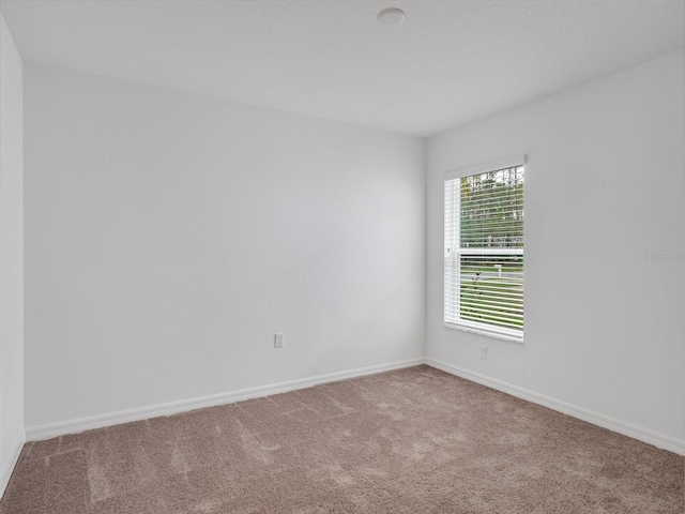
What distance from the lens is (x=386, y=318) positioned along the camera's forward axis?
4266 mm

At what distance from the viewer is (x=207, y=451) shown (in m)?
2.56

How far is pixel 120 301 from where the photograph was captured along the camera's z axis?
2.99 m

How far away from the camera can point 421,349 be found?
14.8ft

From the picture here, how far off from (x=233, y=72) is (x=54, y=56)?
108 centimetres

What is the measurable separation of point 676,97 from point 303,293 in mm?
2943

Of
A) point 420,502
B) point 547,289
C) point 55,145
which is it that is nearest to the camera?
point 420,502

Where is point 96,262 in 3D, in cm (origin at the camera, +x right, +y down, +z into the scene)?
(-168, 4, 291)

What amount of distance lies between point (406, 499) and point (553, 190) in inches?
95.6

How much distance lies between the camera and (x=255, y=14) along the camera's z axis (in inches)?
85.5

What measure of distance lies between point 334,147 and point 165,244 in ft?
5.64

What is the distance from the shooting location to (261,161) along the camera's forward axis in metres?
3.53

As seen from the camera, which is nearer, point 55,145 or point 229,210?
point 55,145

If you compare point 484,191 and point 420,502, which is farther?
point 484,191

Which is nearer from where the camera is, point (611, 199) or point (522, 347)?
point (611, 199)

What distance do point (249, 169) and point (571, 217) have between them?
250 cm

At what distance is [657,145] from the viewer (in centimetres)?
265

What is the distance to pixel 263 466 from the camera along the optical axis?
238cm

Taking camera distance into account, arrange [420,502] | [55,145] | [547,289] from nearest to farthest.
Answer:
[420,502]
[55,145]
[547,289]

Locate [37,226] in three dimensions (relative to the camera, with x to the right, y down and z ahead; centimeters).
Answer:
(-195, -20, 273)

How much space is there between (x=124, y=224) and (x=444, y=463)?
260 centimetres

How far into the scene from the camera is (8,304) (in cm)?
231

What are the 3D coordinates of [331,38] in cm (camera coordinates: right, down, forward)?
(-6, -124, 241)
